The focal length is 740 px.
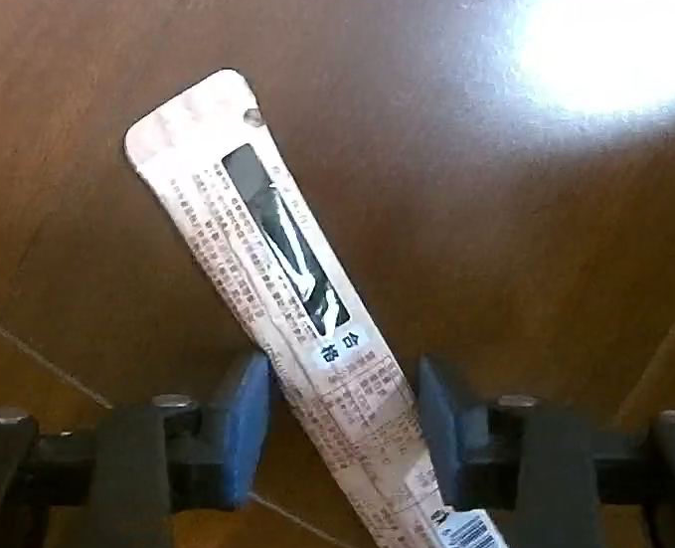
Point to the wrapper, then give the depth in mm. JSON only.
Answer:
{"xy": [296, 310], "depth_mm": 163}

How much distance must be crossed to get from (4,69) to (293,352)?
9.3cm

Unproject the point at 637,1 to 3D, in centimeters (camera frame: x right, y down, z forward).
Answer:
(7.3, -6.4, 16.0)

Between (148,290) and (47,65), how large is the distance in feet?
0.185

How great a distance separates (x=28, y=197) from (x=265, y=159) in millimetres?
56

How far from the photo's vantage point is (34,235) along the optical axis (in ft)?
0.524

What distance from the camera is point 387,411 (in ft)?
0.552

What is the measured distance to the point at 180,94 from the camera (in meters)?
0.156

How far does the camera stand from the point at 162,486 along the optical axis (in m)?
0.083

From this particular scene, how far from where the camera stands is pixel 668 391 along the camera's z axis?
0.577 feet

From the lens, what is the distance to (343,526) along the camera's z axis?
6.81 inches

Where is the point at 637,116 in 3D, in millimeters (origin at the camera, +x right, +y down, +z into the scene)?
(72, -36, 164)

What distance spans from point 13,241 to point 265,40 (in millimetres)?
74

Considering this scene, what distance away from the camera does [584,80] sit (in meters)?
0.162

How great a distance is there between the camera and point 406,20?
0.158 m
